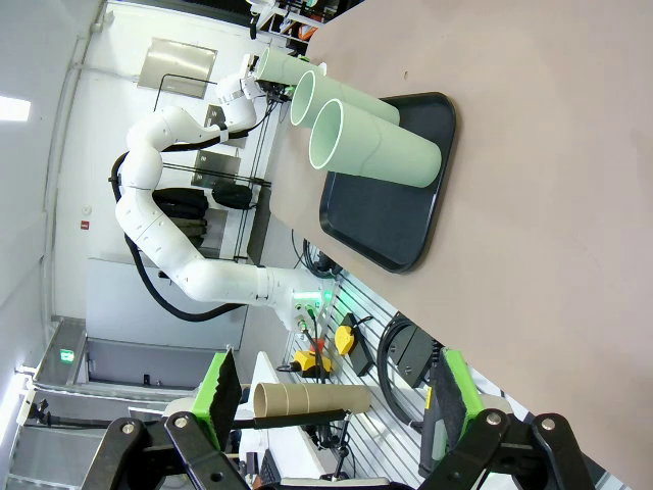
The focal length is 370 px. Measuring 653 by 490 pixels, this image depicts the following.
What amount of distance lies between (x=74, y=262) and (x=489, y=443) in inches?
197.25

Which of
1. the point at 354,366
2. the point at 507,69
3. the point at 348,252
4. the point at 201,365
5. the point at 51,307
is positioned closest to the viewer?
the point at 507,69

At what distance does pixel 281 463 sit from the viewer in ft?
3.365

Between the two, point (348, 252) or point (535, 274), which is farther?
point (348, 252)

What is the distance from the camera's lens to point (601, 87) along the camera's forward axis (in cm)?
25.8

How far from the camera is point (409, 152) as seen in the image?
438mm

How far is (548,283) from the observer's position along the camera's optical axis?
312mm

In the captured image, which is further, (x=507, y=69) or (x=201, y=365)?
(x=201, y=365)

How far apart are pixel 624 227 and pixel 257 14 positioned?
377.0 centimetres

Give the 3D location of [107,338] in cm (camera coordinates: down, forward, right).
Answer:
(107.8, 417.6, -287.0)

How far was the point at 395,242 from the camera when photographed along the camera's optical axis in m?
0.538

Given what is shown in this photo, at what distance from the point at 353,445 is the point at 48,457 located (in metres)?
3.075

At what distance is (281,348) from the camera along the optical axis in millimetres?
3408

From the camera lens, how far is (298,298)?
99.4 centimetres

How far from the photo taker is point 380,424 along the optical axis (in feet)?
2.423

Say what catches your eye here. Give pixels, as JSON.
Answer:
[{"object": "ceiling light", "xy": [13, 107]}]

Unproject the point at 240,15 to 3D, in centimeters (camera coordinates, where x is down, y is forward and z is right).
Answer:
(-287.0, 369.0, -103.5)

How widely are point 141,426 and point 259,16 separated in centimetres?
377.2
